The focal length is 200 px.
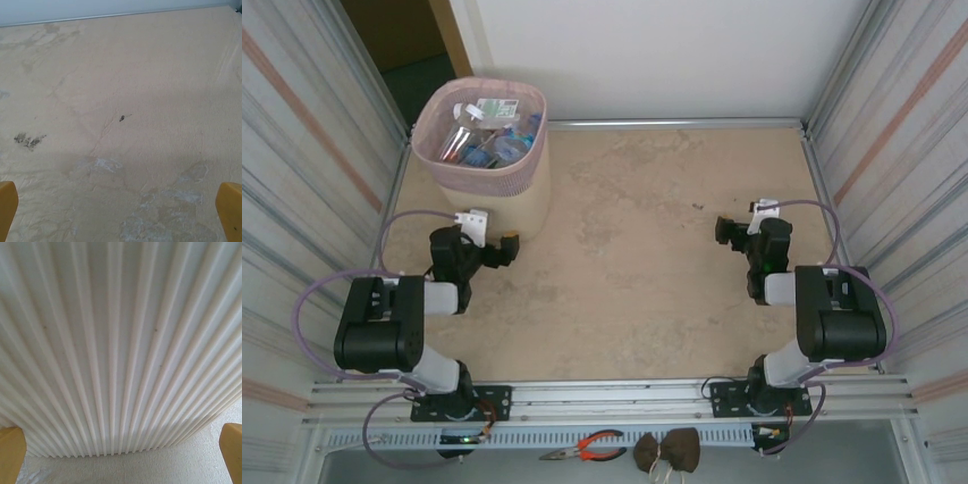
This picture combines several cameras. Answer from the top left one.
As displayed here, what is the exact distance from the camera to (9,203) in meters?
0.088

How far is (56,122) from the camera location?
0.213 m

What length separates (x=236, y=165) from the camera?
0.173m

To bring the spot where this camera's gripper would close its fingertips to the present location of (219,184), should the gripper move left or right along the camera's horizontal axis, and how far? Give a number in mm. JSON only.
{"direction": "right", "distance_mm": 82}

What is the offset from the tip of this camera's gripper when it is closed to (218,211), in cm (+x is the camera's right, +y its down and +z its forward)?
(4.8, 0.9, 0.0)

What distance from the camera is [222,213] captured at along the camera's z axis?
9.1 cm

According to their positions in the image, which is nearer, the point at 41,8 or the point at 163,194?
the point at 163,194

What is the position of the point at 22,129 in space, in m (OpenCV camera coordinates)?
(-0.106, 0.009, 0.209)

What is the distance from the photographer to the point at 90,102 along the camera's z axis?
230mm

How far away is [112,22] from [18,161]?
0.937ft

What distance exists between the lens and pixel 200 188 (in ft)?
0.533

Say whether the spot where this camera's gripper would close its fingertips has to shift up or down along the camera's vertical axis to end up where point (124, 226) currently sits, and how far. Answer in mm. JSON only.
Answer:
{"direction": "down", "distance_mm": 45}

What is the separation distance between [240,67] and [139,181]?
0.668 feet

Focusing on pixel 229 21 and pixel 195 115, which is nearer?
pixel 195 115

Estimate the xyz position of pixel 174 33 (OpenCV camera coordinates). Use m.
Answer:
(0.086, -0.142, 0.320)

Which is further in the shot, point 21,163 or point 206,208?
point 21,163

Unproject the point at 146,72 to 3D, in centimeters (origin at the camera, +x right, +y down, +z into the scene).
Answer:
(3.3, -6.3, 25.9)

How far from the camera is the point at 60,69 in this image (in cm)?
27.2

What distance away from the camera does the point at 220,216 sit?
0.305ft

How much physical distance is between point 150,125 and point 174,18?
0.247 metres

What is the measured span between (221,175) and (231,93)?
107 mm

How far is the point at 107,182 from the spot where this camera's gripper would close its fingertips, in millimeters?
78

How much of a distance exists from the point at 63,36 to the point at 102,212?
293 mm

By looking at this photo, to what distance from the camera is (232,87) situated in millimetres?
234

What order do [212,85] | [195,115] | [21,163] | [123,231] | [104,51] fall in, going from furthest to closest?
1. [104,51]
2. [212,85]
3. [195,115]
4. [21,163]
5. [123,231]

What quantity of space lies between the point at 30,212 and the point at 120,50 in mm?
238

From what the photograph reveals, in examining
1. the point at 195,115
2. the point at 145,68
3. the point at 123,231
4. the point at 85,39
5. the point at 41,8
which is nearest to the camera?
the point at 123,231
